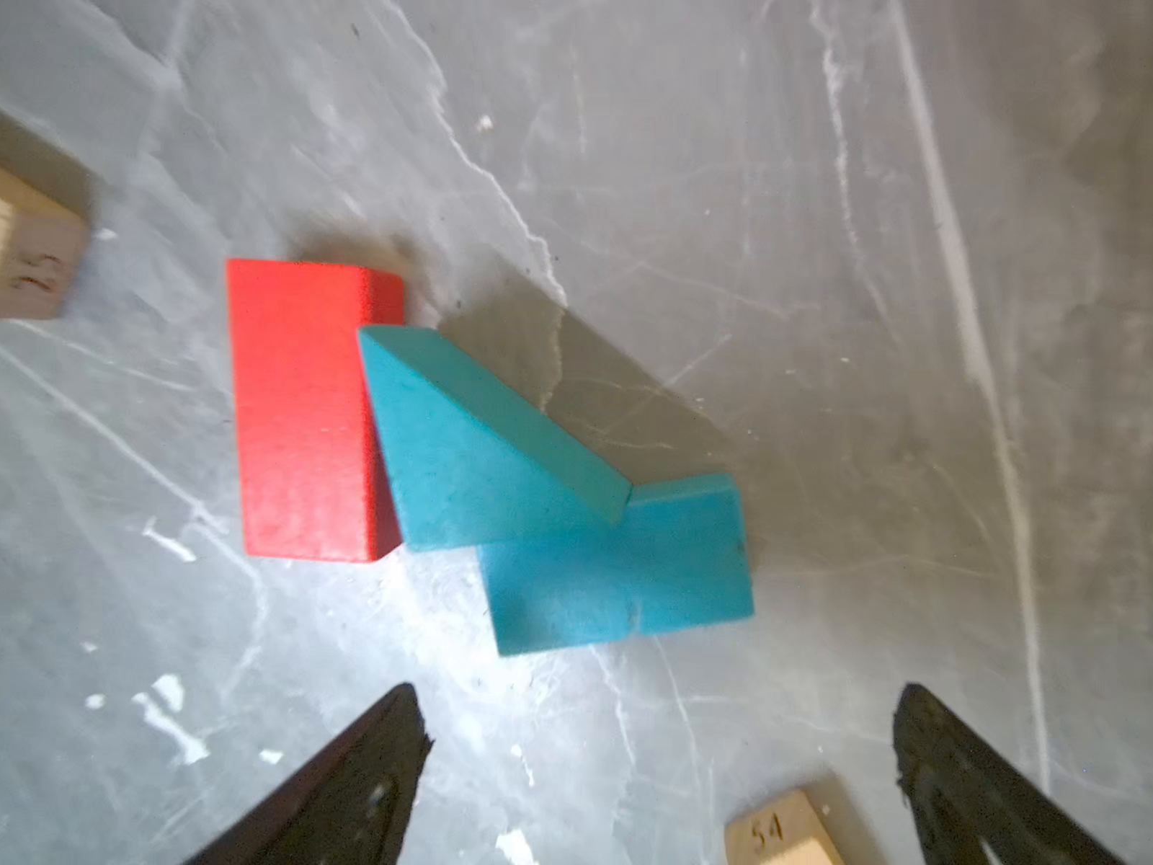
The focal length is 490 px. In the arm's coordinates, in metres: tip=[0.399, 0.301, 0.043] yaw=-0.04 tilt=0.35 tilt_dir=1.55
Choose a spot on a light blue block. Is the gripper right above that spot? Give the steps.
Light blue block: pixel (491, 476)
Going straight down, the gripper lands at: (640, 625)
Error right in the picture ≈ -0.029 m
Error up in the picture ≈ 0.043 m
Picture right, in the arm's axes = (cos(yaw), sin(yaw)) = (cos(-0.04), sin(-0.04)) = (0.999, -0.040)
Picture up, in the arm's axes = (-sin(yaw), cos(yaw)) = (0.040, 0.999)
Move = error right · picture right + error up · picture up = -0.029 · (0.999, -0.040) + 0.043 · (0.040, 0.999) = (-0.027, 0.044) m
Goal = tip + move = (0.399, 0.301) + (-0.027, 0.044) = (0.372, 0.345) m
Distance to move = √((-0.027)² + 0.044²) = 0.052 m
Lined up (within 0.02 m)? 0.052 ≥ 0.02, so no
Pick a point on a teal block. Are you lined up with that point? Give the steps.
Teal block: pixel (654, 574)
Going straight down, the gripper lands at: (640, 625)
Error right in the picture ≈ 0.003 m
Error up in the picture ≈ 0.020 m
Picture right, in the arm's axes = (cos(yaw), sin(yaw)) = (cos(-0.04), sin(-0.04)) = (0.999, -0.040)
Picture up, in the arm's axes = (-sin(yaw), cos(yaw)) = (0.040, 0.999)
Move = error right · picture right + error up · picture up = 0.003 · (0.999, -0.040) + 0.020 · (0.040, 0.999) = (0.004, 0.020) m
Goal = tip + move = (0.399, 0.301) + (0.004, 0.020) = (0.403, 0.321) m
Distance to move = √(0.004² + 0.020²) = 0.02040 m
Lined up (within 0.02 m)? 0.02040 ≥ 0.02, so no
